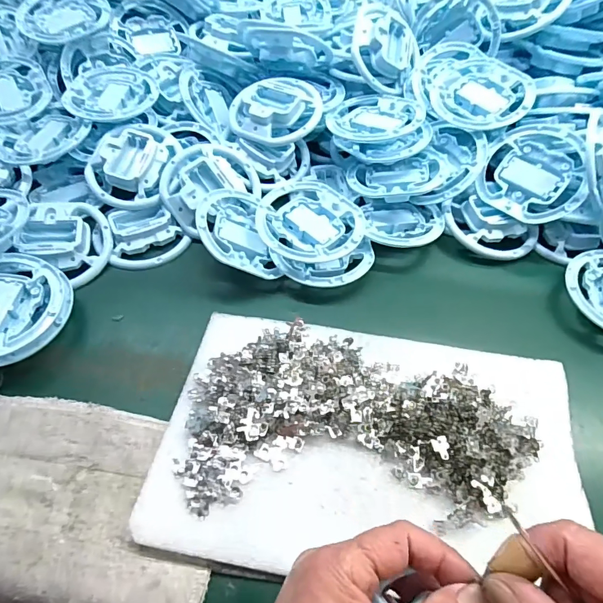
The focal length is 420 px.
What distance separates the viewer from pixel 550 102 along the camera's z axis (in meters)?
0.468

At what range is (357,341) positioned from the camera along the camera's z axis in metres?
0.367

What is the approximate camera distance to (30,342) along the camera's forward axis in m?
0.345

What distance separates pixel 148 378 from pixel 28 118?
0.364 meters

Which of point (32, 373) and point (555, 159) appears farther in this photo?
point (555, 159)

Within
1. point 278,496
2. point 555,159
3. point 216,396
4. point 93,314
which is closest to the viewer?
point 278,496

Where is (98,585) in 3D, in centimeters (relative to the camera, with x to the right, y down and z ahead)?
(-12.7, 17.8, 26.5)

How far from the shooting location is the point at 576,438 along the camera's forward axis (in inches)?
13.11

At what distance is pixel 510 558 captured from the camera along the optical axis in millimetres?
198

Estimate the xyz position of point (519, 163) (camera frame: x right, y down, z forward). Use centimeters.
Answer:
(23.0, -14.6, 44.8)

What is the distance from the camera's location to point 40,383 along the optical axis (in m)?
0.351

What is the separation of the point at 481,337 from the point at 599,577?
0.849 ft

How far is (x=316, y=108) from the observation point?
18.52 inches

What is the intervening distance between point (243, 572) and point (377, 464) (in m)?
0.114

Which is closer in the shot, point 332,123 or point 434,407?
point 434,407

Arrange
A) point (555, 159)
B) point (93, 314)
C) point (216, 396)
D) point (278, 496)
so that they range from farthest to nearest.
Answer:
1. point (555, 159)
2. point (93, 314)
3. point (216, 396)
4. point (278, 496)

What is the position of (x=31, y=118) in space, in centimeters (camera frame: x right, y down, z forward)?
(-31.3, -21.3, 49.1)

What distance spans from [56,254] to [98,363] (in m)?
0.125

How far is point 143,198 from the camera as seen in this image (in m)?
0.456

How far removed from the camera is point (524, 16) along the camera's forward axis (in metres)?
0.495

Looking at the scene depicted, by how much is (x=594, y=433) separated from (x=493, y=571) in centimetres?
20.1

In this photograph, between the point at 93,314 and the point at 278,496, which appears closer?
the point at 278,496

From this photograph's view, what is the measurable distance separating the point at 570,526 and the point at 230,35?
63.1cm
